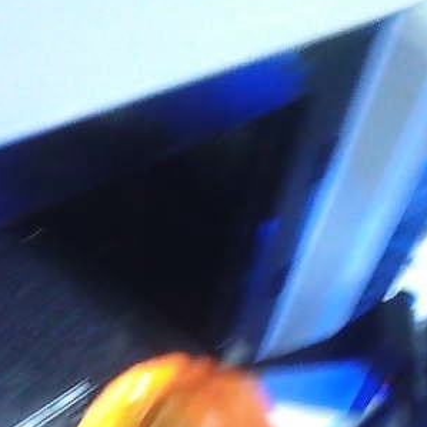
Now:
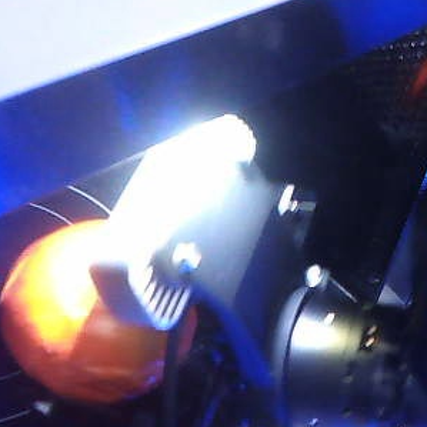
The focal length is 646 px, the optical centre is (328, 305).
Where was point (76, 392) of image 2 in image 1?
moved
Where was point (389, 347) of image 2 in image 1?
moved
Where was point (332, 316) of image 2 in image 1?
moved
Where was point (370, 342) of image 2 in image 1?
moved
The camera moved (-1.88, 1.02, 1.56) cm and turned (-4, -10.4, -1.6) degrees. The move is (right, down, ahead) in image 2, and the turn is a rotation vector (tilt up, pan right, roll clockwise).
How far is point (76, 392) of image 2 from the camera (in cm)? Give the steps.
In image 1: it moved, so can't triangulate
Depth ≈ 25.4 cm
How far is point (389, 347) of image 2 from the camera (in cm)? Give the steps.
In image 1: it moved, so can't triangulate
Depth ≈ 24.0 cm
